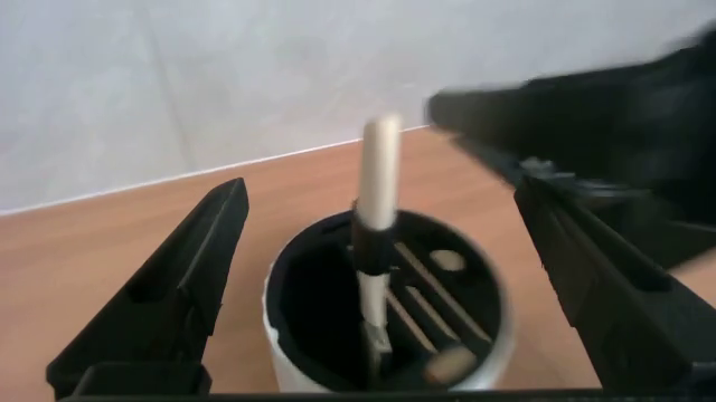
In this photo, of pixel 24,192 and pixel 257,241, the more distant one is pixel 24,192.
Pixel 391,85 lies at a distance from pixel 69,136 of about 57.8 centimetres.
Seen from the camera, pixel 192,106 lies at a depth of 62.1 centimetres.
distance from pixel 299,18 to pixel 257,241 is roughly 38.1 centimetres
